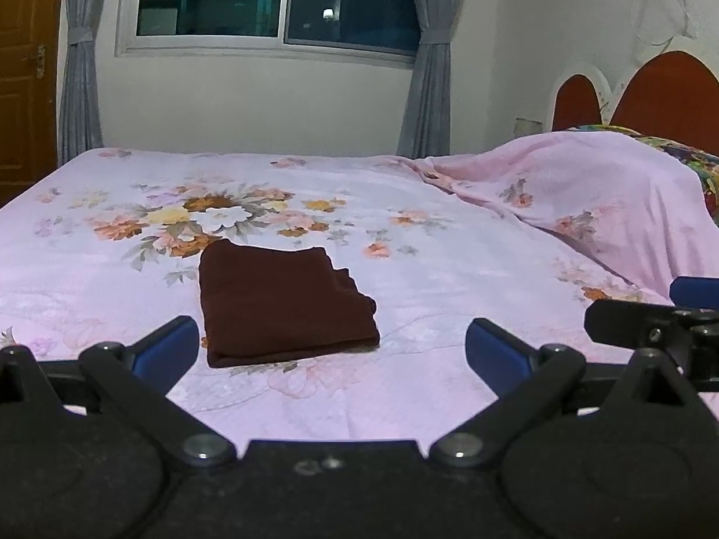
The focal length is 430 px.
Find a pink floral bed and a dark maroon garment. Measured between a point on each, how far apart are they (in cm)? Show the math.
Pink floral bed: at (55, 291), depth: about 53.6 cm
Dark maroon garment: at (282, 305), depth: about 56.7 cm
Offset in the image plane: about 34.2 cm
Depth offset = 56.7 - 53.6 = 3.1 cm
Straight-line distance = sqrt(offset in the image plane^2 + depth offset^2) = sqrt(34.2^2 + 3.1^2) = 34.3 cm
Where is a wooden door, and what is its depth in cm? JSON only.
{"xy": [3, 59], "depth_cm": 173.6}
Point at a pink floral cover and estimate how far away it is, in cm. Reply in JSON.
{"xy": [606, 198], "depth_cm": 80.5}
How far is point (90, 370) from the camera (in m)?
0.077
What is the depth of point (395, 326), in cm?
53.2
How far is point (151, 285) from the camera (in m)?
0.598
